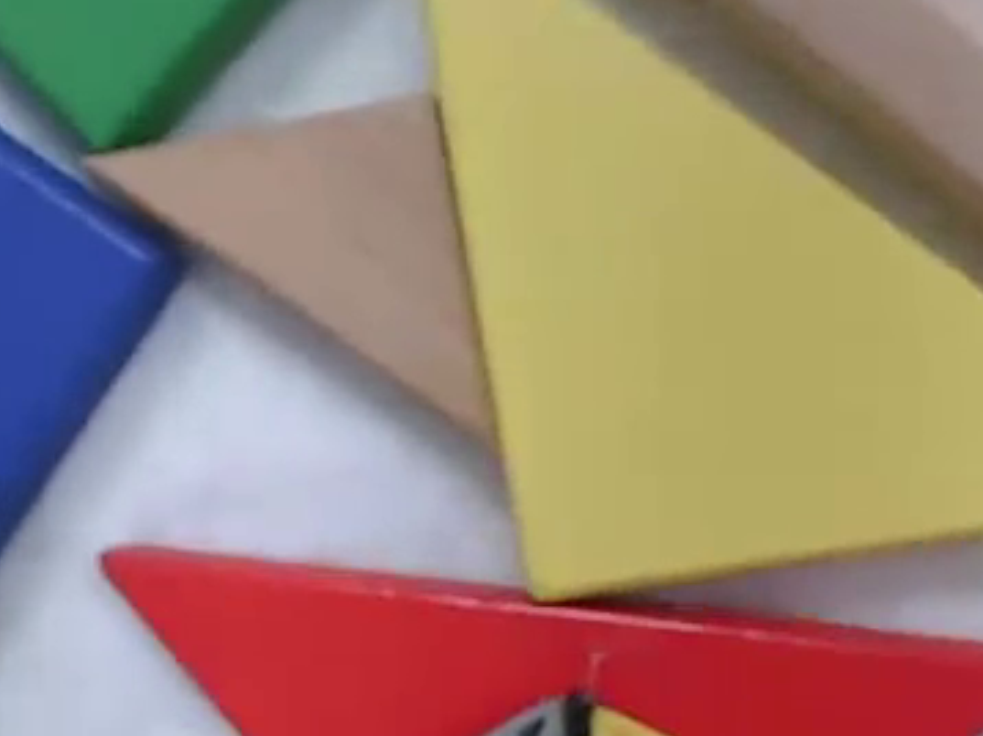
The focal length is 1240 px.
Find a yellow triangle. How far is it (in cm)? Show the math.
Position in the image: (742, 380)
Edges: (530, 581), (826, 178)
Apparent span = √((826 − 530)² + (581 − 178)²) = 500 px
Actual span ≈ 4.7 cm
Depth = focal length × actual span ÷ apparent span = 1240 × 4.7 ÷ 500 = 11.7 cm
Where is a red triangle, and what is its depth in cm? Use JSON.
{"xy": [358, 676], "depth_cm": 12.5}
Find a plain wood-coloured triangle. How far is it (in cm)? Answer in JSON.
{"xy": [325, 210], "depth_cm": 12.1}
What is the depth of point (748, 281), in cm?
11.5
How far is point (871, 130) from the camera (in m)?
0.12
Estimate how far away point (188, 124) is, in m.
0.13
